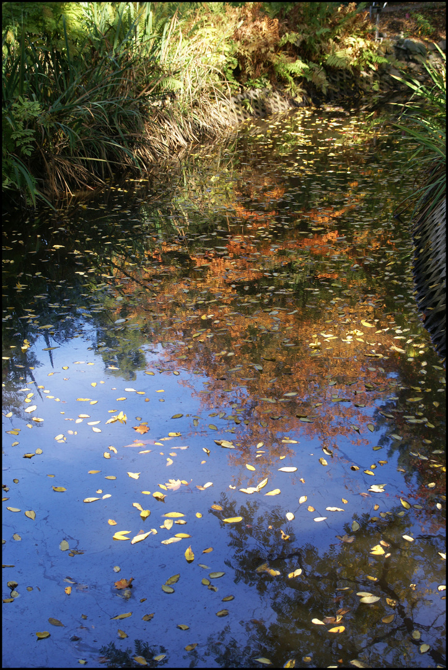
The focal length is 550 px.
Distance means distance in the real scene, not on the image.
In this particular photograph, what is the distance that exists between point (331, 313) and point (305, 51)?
11971 millimetres

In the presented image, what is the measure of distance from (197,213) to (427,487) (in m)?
5.22

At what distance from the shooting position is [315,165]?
9.15 meters

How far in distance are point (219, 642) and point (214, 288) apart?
3.56 metres

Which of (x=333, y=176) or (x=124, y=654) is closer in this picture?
(x=124, y=654)

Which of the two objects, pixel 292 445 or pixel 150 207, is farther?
pixel 150 207

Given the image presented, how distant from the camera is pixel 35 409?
148 inches

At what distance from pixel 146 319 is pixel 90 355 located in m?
0.68

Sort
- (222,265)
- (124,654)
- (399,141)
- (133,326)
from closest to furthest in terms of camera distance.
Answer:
(124,654) < (133,326) < (222,265) < (399,141)

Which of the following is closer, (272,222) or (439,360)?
(439,360)

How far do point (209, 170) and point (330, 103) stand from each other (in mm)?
7246

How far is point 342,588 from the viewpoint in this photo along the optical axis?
2.48 meters

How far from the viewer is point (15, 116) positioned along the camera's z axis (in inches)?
253

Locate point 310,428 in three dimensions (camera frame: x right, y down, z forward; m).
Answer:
(0.55, 0.60, 3.48)

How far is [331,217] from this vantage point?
6.96 metres

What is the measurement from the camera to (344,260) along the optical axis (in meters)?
5.83

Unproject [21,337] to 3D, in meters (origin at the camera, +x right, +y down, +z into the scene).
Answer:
(-1.71, 0.02, 4.62)

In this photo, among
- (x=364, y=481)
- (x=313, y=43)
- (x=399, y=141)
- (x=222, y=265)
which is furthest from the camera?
(x=313, y=43)

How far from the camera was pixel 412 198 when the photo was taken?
23.3 ft

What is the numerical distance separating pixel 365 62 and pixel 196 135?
6859 millimetres

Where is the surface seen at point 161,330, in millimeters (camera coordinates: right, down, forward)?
(-534, -40, 4656)

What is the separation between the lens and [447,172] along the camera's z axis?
5375 mm

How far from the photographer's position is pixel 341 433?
3447mm
